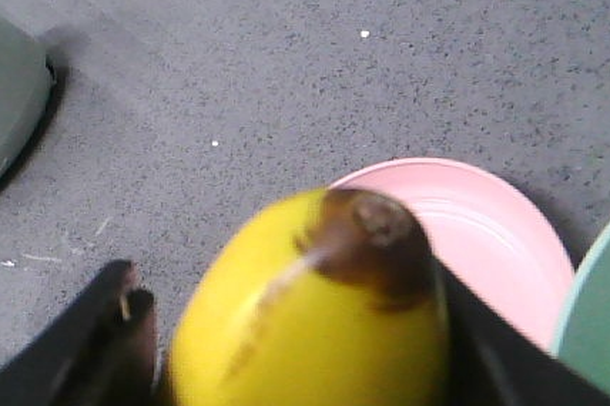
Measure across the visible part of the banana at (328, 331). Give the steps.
True span: about 3.3 cm
Edges: (176, 331), (446, 331)
Apparent span = 446 - 176 = 270 px
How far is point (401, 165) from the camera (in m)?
0.382
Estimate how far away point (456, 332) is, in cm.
8.6
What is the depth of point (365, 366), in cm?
7.7
